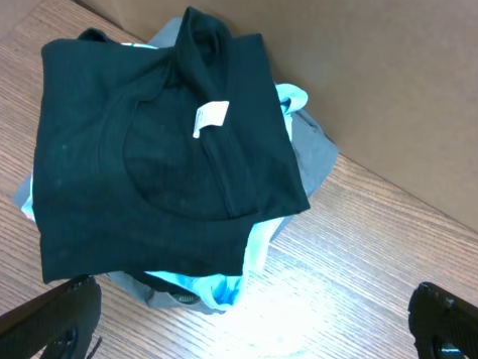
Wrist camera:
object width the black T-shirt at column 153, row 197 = 8.3 inches
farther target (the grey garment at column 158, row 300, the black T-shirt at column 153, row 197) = The grey garment
